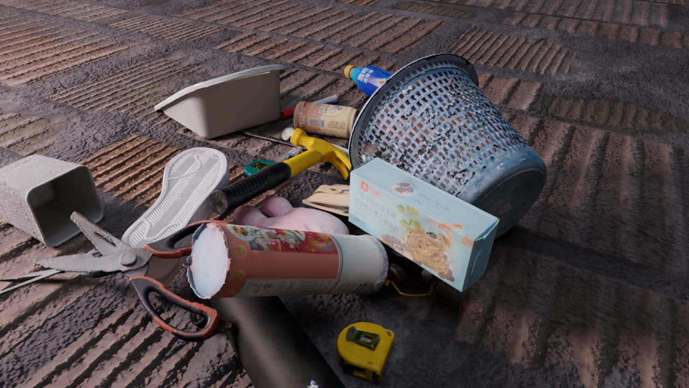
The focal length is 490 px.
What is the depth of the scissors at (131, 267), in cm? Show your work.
Opposite edges: (34, 261), (230, 327)
Physical span across the line of sight: about 21.1 cm
Span in the image = sqrt((230 - 34)^2 + (327 - 261)^2) = 207 px
Distance = focal length * physical span / span in the image = 490 * 21.1 / 207 = 49.9 cm
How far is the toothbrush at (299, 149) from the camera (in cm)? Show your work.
Opposite edges: (283, 154), (349, 153)
Physical span across the line of sight: about 11.7 cm
Span in the image = sqrt((349 - 283)^2 + (154 - 153)^2) = 66 px
Distance = focal length * physical span / span in the image = 490 * 11.7 / 66 = 86.9 cm
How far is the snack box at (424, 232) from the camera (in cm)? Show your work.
Opposite edges: (349, 189), (488, 260)
Physical span across the line of sight: about 17.7 cm
Span in the image = sqrt((488 - 349)^2 + (260 - 189)^2) = 156 px
Distance = focal length * physical span / span in the image = 490 * 17.7 / 156 = 55.6 cm
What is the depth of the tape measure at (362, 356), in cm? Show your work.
Opposite edges: (371, 322), (353, 375)
Physical span across the line of sight: about 5.7 cm
Span in the image = sqrt((371 - 353)^2 + (375 - 322)^2) = 56 px
Distance = focal length * physical span / span in the image = 490 * 5.7 / 56 = 49.9 cm
